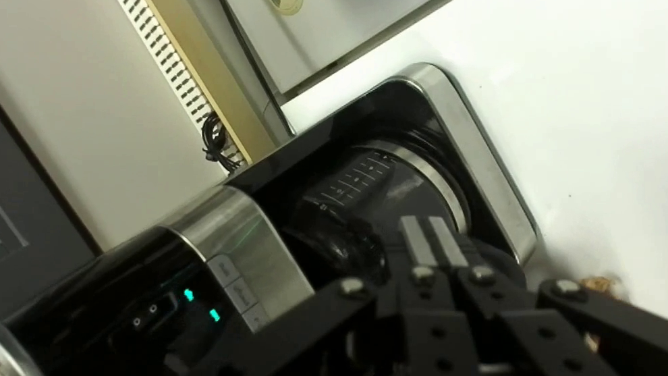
Prompt: What depth would a depth sensor at the camera report for the spot at (585, 169)? (Unit: m) A rough figure will do.
Response: ~0.39 m.

Prompt: Can you tell me which is farther away, the spot at (82, 19) or the spot at (590, 149)?
Response: The spot at (82, 19).

Prompt: Depth of the spot at (149, 221) minus depth of the spot at (647, 11)? (Unit: m) A rough figure will do.
Response: ~0.28 m.

Prompt: How far off is the spot at (229, 269) from whoever took this picture? (Unit: m) A rough figure will do.
Response: ~0.25 m.

Prompt: Estimate the real-world distance between the spot at (149, 221) and the spot at (585, 169). (Unit: m) A rough figure will do.
Response: ~0.49 m.

Prompt: So how far is the spot at (330, 10) from the spot at (647, 11)? (Unit: m) A rough figure will do.
Response: ~0.39 m.

